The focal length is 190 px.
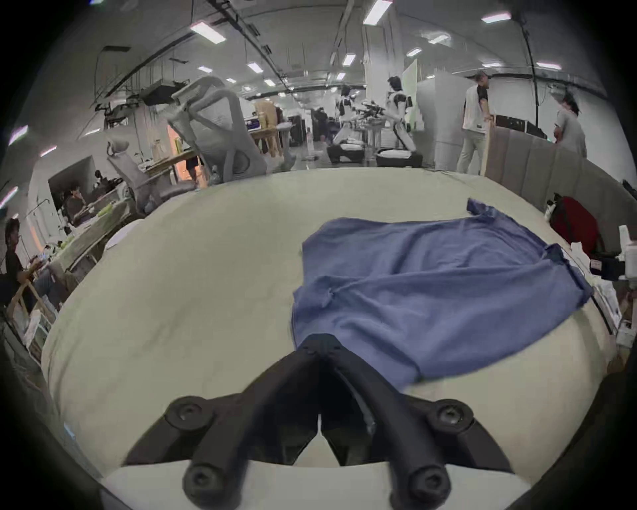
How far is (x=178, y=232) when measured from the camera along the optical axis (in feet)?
1.55

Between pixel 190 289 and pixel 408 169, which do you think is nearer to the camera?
pixel 190 289

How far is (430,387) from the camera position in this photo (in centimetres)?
14.4

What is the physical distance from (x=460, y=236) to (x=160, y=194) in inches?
69.07

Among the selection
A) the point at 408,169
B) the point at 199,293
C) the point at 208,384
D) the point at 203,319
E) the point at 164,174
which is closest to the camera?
the point at 208,384

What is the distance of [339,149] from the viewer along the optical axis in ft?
10.16

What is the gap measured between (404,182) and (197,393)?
81.9cm

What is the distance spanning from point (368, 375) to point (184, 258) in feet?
1.43

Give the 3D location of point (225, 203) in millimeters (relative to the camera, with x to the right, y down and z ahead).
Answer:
(-340, -188, 614)

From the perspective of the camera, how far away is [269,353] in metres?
0.19

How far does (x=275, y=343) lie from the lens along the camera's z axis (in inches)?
7.93

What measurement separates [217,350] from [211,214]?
48.7 cm

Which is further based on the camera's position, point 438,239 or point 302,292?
point 438,239

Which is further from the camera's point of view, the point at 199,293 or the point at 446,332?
the point at 199,293

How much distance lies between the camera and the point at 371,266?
11.31 inches

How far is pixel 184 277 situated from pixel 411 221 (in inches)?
19.49

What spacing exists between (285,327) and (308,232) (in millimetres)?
220

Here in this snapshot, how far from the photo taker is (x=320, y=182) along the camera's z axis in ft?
2.26

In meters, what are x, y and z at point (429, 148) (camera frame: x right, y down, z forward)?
(1.809, -1.771, 2.447)

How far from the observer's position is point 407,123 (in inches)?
86.06

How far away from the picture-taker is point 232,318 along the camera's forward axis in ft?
0.76

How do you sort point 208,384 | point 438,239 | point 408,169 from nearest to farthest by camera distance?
point 208,384, point 438,239, point 408,169

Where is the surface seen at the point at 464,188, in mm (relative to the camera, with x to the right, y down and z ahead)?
(622, -289, 619)
